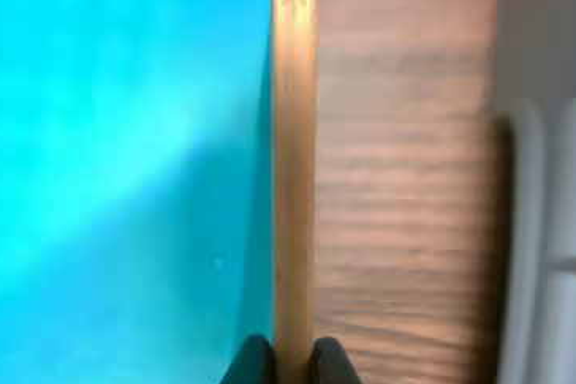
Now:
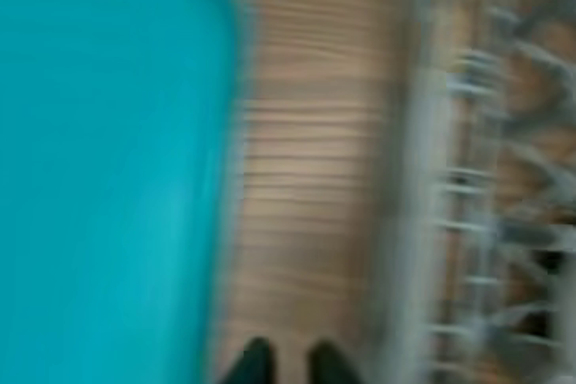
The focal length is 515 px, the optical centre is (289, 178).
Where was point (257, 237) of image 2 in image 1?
[334, 276]
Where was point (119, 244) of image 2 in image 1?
[141, 292]
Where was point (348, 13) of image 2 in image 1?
out of view
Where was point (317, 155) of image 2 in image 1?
[414, 162]
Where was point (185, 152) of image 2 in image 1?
[234, 160]
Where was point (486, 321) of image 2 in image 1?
out of view
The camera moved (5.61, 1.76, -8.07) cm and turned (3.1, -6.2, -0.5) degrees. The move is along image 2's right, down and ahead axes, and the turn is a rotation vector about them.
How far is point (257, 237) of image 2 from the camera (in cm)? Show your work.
Same point in image 1: (334, 276)
Lens distortion: small
With the camera's turn undone = (334, 276) rotated by (-3.1, 6.2, 0.5) degrees = (391, 308)
Shift in x = 391 − 257 = 134 px
Pixels from centre = 391 − 289 = 102 px
Depth = (focal length × move right − pixels from centre × move ahead) ÷ shift = (515 × 5.61 − 102 × (-8.07)) ÷ 134 = (2889.15 − (-823.14)) ÷ 134 = 3712.29 ÷ 134 = 27.7 cm
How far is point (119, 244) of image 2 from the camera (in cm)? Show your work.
Same point in image 1: (141, 292)
Lens distortion: small
With the camera's turn undone = (141, 292) rotated by (-3.1, 6.2, 0.5) degrees = (197, 317)
Shift in x = 197 − 119 = 78 px
Pixels from centre = 197 − 289 = -92 px
Depth = (focal length × move right − pixels from centre × move ahead) ÷ shift = (515 × 5.61 − (-92) × (-8.07)) ÷ 78 = (2889.15 − 742.44) ÷ 78 = 2146.71 ÷ 78 = 27.5 cm
